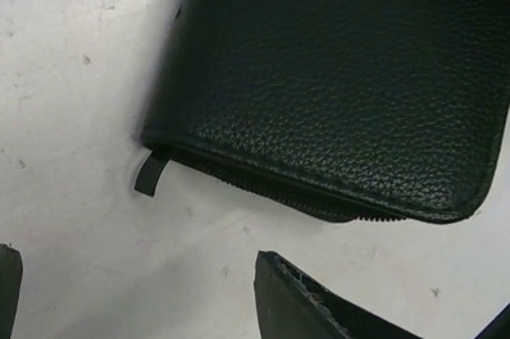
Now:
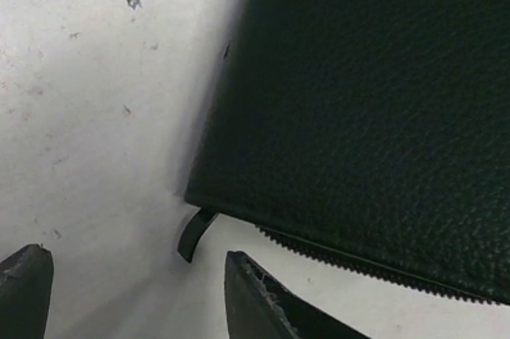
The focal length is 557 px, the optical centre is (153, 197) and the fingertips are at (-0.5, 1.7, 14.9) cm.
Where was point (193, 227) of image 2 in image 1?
[149, 168]
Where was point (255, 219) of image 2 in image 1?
[211, 152]
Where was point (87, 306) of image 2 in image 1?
[50, 236]
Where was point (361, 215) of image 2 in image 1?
[295, 148]
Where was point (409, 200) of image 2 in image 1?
[330, 136]
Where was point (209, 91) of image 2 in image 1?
[161, 48]
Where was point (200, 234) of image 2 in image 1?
[158, 174]
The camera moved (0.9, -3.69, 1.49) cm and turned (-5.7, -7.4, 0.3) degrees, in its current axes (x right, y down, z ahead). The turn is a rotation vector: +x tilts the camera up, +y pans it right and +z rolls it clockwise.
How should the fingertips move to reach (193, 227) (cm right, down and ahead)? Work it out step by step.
Same point in image 1: (149, 168)
Lens distortion: small
Without the rotation = (149, 168) rotated by (5.7, 7.4, -0.3) degrees = (221, 111)
Shift in y = 111 - 227 = -116 px
Pixels from centre = 111 - 197 = -86 px
Depth = (focal length * move down - pixels from centre * move ahead) / shift = (557 * (-3.69) - (-86) * 1.49) / (-116) = (-2055.33 - (-128.14)) / (-116) = -1927.19 / (-116) = 16.6 cm
Right of the camera = (x - centre x) * depth / focal length = (193 - 153) * 16.6 / 557 = 1.2 cm
Down from the camera = (y - centre y) * depth / focal length = (227 - 197) * 16.6 / 557 = 0.9 cm
From the fingertips = (right, down, depth) - fingertips = (1.2, 0.9, 16.6) - (-0.5, 1.7, 14.9) = (1.7, -0.8, 1.7) cm
Between the fingers? no
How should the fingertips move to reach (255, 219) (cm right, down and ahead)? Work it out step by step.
Same point in image 1: (211, 152)
Lens distortion: small
Without the rotation = (211, 152) rotated by (5.7, 7.4, -0.3) degrees = (286, 93)
Shift in y = 93 - 219 = -126 px
Pixels from centre = 93 - 197 = -104 px
Depth = (focal length * move down - pixels from centre * move ahead) / shift = (557 * (-3.69) - (-104) * 1.49) / (-126) = (-2055.33 - (-154.96)) / (-126) = -1900.37 / (-126) = 15.1 cm
Right of the camera = (x - centre x) * depth / focal length = (255 - 153) * 15.1 / 557 = 2.8 cm
Down from the camera = (y - centre y) * depth / focal length = (219 - 197) * 15.1 / 557 = 0.6 cm
From the fingertips = (right, down, depth) - fingertips = (2.8, 0.6, 15.1) - (-0.5, 1.7, 14.9) = (3.3, -1.1, 0.2) cm
Between the fingers? maybe
